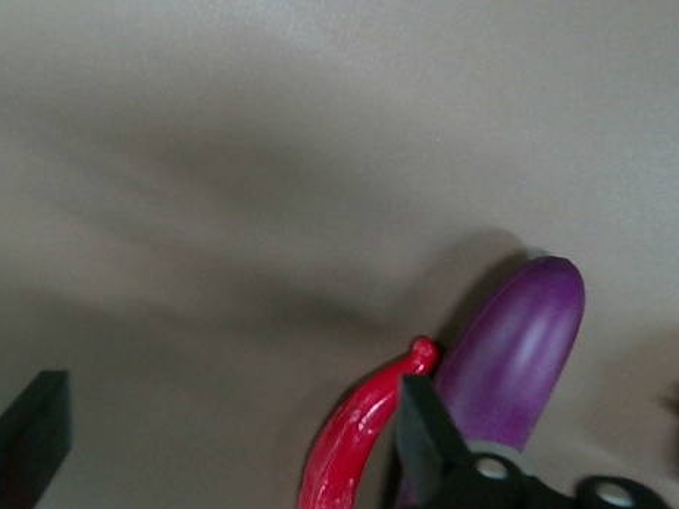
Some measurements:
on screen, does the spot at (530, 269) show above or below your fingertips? above
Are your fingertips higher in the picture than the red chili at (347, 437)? yes
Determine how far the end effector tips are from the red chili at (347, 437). about 9.1 centimeters
